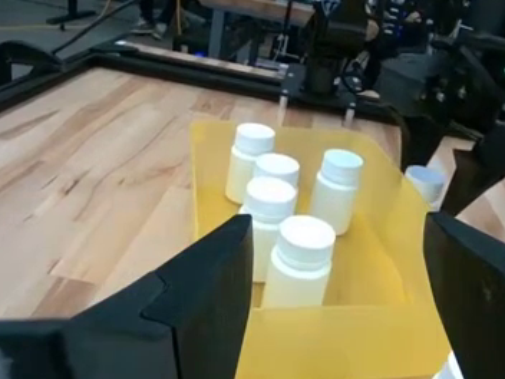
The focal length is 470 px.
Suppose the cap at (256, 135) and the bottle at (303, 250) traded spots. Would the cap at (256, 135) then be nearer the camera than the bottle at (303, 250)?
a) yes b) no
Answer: a) yes
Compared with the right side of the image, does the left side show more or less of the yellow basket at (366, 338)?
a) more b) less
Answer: b) less
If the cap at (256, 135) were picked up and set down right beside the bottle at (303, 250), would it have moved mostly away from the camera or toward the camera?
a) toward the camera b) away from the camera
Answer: a) toward the camera
